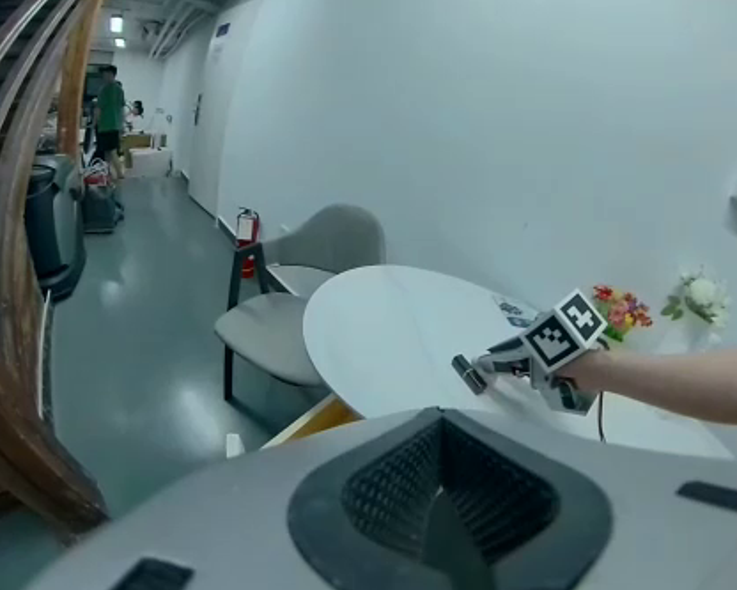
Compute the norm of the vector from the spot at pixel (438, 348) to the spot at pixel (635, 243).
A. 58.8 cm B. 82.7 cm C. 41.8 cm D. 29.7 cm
A.
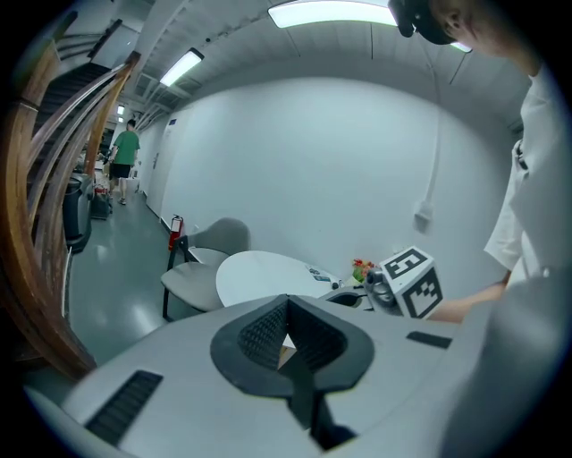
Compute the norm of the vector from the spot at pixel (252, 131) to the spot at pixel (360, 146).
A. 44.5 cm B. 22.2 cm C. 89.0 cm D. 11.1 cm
C.
